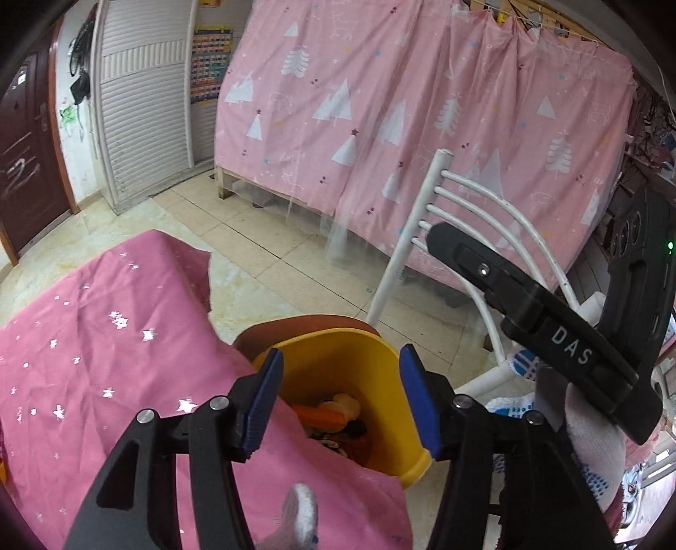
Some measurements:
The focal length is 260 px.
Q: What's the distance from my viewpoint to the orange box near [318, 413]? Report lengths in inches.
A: 15.8 in
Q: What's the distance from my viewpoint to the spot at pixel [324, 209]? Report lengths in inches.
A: 47.4 in
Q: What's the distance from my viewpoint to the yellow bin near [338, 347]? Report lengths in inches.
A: 14.3 in
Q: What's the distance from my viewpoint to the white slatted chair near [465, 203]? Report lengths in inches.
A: 14.5 in
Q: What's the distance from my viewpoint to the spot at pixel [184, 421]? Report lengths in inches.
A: 2.7 in
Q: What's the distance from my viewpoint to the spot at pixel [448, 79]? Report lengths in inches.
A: 27.8 in
